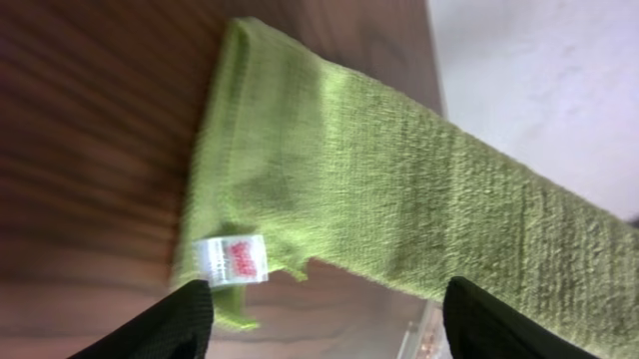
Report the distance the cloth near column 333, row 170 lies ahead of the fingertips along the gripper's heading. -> I'd say 7.1 cm.
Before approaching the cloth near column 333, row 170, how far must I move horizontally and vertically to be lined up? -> Shift it 0.7 cm right and 0.8 cm up.
